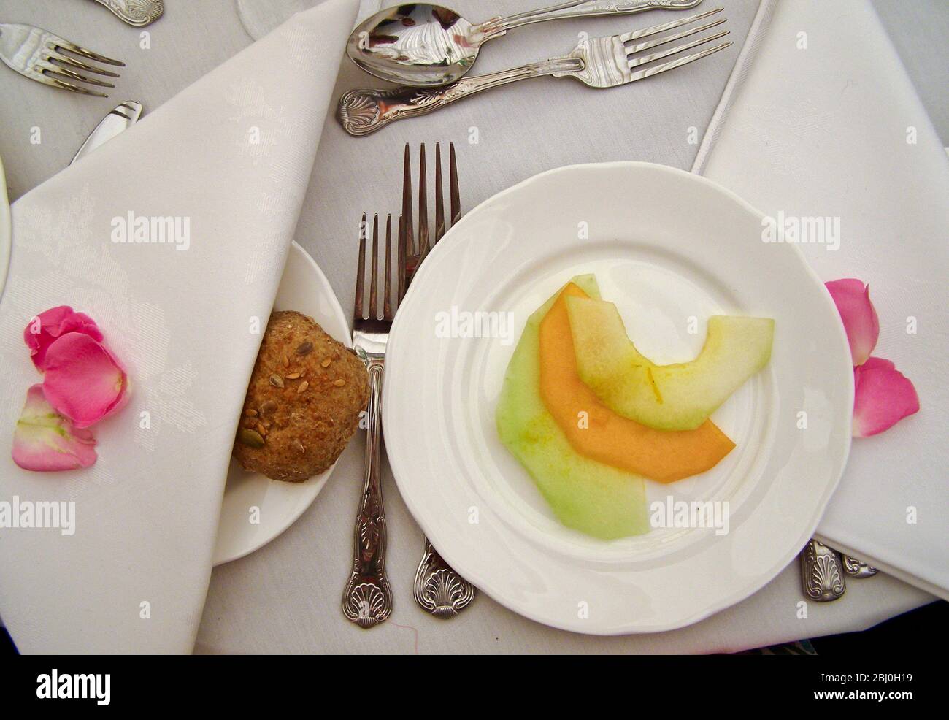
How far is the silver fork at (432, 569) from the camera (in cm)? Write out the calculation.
Endpoints: (450, 141), (450, 618)
Actual size ≈ 21.0 cm
Size in pixels = 618 - 141 = 477 px
Focal length ≈ 760 px
Depth = focal length · actual size / size in pixels = 760 · 21.0 / 477 = 33.5 cm
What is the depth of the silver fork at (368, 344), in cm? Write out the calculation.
Endpoints: (368, 221), (366, 630)
Actual size ≈ 17.4 cm
Size in pixels = √((368 - 366)² + (630 - 221)²) = 409 px
Depth = focal length · actual size / size in pixels = 760 · 17.4 / 409 = 32.3 cm
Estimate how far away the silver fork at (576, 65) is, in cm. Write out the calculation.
Endpoints: (339, 122), (728, 33)
Actual size ≈ 18.7 cm
Size in pixels = √((728 - 339)² + (122 - 33)²) = 399 px
Depth = focal length · actual size / size in pixels = 760 · 18.7 / 399 = 35.6 cm
